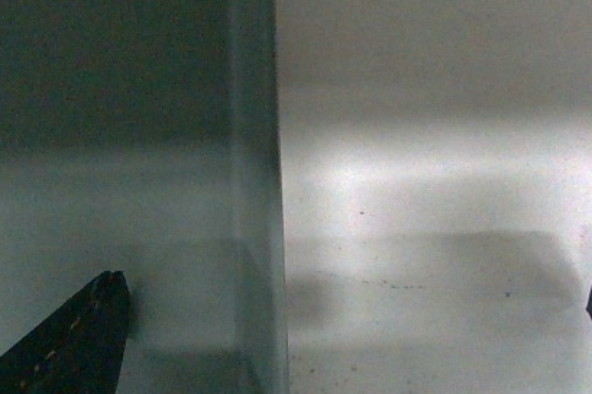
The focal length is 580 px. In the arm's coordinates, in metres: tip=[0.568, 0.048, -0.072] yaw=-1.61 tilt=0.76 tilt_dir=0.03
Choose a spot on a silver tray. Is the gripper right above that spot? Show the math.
Silver tray: at (32, 16)
Going straight down, the gripper lands at: (356, 287)
Error right in the picture ≈ -0.064 m
Error up in the picture ≈ 0.052 m
Picture right, in the arm's axes = (cos(yaw), sin(yaw)) = (cos(-1.61), sin(-1.61)) = (-0.039, -0.999)
Picture up, in the arm's axes = (-sin(yaw), cos(yaw)) = (0.999, -0.039)
Move = error right × picture right + error up × picture up = -0.064 × (-0.039, -0.999) + 0.052 × (0.999, -0.039) = (0.054, 0.062) m
New position = tip + move = (0.568, 0.048) + (0.054, 0.062) = (0.622, 0.110) m
Distance to move = √(0.054² + 0.062²) = 0.082 m
Lined up (within 0.02 m)? 0.082 ≥ 0.02, so no
